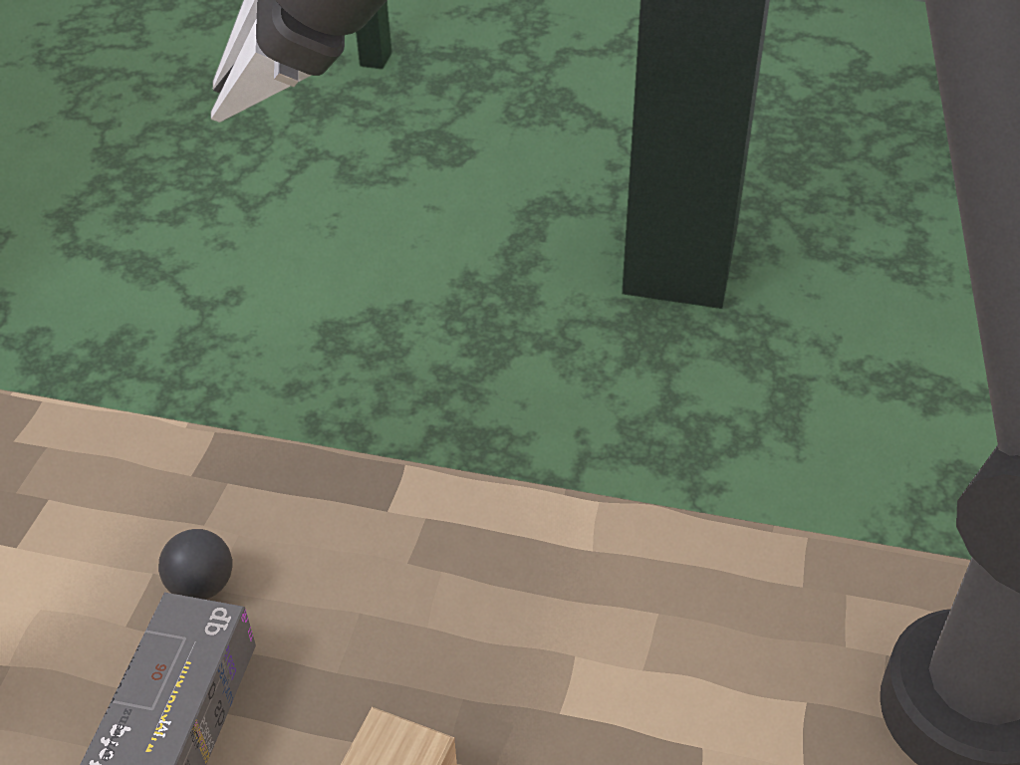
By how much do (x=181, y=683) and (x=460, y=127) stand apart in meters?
1.803

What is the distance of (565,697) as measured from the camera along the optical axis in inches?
26.19

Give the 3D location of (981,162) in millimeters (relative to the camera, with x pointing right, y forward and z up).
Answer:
(162, 437, 75)

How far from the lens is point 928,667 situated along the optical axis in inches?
24.98

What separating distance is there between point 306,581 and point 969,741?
35.7 cm

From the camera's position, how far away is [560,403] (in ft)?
6.024

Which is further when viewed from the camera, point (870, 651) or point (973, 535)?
point (870, 651)

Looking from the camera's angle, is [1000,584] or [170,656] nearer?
[1000,584]

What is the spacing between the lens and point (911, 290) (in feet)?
6.548

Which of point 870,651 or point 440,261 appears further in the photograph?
point 440,261

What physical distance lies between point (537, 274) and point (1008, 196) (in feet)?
5.274

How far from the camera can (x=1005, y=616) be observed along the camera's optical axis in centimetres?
55.7

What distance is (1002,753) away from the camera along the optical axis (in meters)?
0.602

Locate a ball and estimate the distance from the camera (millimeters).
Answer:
(195, 564), 685 millimeters

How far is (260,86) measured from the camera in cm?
73.1

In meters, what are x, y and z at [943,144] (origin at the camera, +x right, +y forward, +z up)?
(0.771, 2.265, 0.422)

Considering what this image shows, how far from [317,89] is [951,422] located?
52.03 inches

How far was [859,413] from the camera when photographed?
71.40 inches
